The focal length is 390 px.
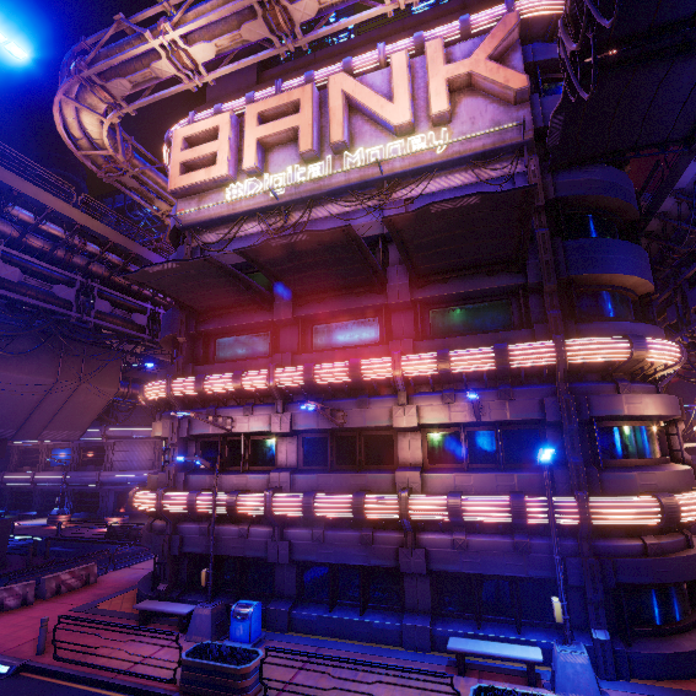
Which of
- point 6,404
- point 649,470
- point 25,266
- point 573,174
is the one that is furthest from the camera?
point 6,404

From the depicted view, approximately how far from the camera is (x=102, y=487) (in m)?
40.3

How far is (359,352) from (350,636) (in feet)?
32.0

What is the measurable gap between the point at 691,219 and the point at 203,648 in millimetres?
21462

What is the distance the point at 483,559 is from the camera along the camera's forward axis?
12.1m

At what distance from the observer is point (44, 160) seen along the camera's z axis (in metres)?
57.3

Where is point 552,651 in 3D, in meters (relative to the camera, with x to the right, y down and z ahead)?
(5.63, 8.33, 10.40)

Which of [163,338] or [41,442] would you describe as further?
[41,442]

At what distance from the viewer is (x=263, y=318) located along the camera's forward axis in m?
17.1

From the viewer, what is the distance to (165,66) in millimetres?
18796

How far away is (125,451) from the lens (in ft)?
137

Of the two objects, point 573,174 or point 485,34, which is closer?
point 573,174

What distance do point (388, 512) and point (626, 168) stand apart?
17.1m

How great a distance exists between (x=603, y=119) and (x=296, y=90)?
11.9 meters

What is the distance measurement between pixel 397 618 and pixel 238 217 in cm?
1715

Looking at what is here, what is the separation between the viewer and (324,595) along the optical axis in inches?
559

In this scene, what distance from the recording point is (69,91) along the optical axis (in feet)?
67.1

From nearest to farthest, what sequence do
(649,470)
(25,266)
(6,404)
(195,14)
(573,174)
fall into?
(649,470), (573,174), (195,14), (25,266), (6,404)

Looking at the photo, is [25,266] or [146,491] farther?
[25,266]

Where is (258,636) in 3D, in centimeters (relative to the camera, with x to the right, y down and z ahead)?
(-301, 978, 1309)

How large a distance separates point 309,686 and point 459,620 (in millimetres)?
5336

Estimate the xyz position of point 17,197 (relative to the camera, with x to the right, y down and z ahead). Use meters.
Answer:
(-15.96, -7.27, 19.65)

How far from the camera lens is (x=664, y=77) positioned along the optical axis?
34.4 ft
